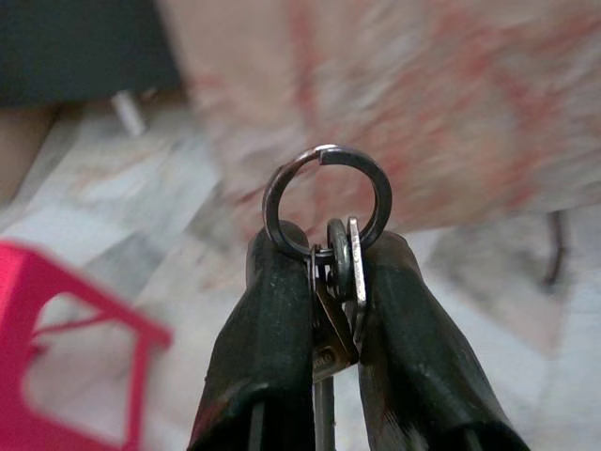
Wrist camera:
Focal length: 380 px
How far off is the spot at pixel x=117, y=357 from whoever took this picture?
(A) 50.6 centimetres (B) 81.2 centimetres
(B)
I'm wondering how far the spot at pixel x=333, y=241 is from the spot at pixel x=503, y=317.
(A) 22.1 centimetres (B) 43.8 centimetres (C) 86.9 centimetres (D) 11.2 centimetres
(C)
How far from the camera would you say the spot at pixel x=379, y=296 is?
(A) 10.0 centimetres (B) 7.1 centimetres
(B)
